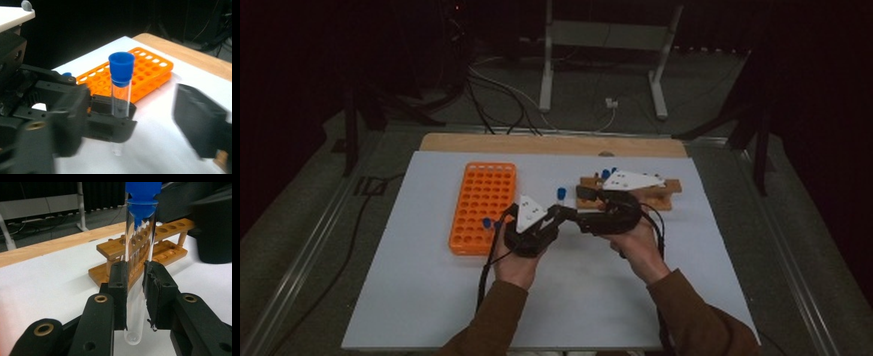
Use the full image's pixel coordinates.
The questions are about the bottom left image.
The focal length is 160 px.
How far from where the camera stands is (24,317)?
0.24 m

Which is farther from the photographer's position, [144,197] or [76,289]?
[76,289]

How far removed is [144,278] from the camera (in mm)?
78

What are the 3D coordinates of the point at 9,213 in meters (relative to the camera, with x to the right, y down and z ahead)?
(-0.941, -0.489, 1.410)

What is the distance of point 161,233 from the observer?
0.29m

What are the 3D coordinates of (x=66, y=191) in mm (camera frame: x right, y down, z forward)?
(-603, -949, 1930)

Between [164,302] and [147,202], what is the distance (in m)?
0.04

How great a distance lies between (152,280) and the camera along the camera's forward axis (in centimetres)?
7.5

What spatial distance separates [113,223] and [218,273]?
1865 millimetres

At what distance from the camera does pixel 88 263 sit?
0.35 m

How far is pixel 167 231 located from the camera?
30.2 cm

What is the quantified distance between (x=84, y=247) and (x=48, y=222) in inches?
72.31

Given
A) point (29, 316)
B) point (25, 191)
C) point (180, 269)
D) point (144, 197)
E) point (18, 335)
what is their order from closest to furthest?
1. point (144, 197)
2. point (18, 335)
3. point (29, 316)
4. point (180, 269)
5. point (25, 191)

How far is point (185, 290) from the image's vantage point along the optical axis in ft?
0.97

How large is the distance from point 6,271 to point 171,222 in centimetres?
35.1

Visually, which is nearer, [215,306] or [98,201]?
[215,306]

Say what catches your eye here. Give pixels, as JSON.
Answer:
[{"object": "clear test tube", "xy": [138, 272]}]

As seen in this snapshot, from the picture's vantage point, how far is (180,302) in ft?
0.20
